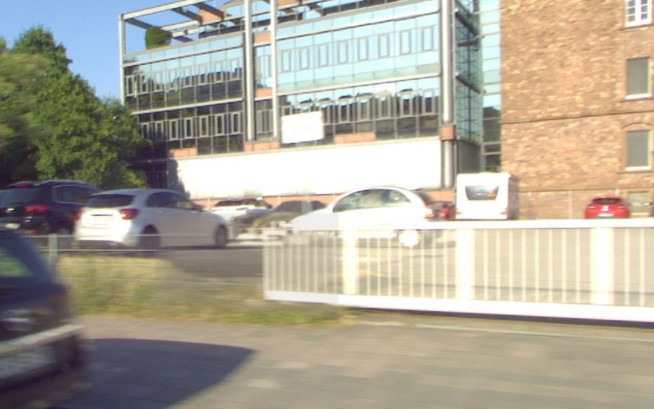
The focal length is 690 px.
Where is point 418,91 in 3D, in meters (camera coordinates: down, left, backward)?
(-6.79, -5.54, -45.56)

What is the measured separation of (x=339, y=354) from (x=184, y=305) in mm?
3240

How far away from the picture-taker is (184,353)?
267 inches

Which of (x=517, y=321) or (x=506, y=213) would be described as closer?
(x=517, y=321)

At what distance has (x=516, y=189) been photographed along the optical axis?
3642cm

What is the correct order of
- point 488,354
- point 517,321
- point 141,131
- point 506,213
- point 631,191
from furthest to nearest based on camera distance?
point 141,131, point 631,191, point 506,213, point 517,321, point 488,354

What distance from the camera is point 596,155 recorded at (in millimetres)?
42079

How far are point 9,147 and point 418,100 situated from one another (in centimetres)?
3655

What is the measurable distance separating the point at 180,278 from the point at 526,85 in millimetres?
36082

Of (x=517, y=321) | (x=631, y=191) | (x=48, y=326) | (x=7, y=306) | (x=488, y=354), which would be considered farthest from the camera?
(x=631, y=191)

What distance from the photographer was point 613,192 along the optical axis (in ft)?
137

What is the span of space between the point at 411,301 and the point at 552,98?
3712 cm

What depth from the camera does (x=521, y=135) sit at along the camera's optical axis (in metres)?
43.6

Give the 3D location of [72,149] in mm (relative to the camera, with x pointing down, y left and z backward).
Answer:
(-3570, 16909, -43923)

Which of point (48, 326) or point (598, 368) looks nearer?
point (48, 326)

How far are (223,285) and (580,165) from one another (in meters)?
35.6

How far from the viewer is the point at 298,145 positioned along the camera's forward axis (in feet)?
34.8

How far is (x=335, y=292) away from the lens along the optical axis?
8584 millimetres

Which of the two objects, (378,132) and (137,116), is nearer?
(378,132)

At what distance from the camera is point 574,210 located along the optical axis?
139 feet

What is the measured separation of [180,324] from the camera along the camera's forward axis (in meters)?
8.49

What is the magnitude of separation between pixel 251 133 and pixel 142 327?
4278 centimetres

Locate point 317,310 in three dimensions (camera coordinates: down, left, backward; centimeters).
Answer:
(120, 13, -820)
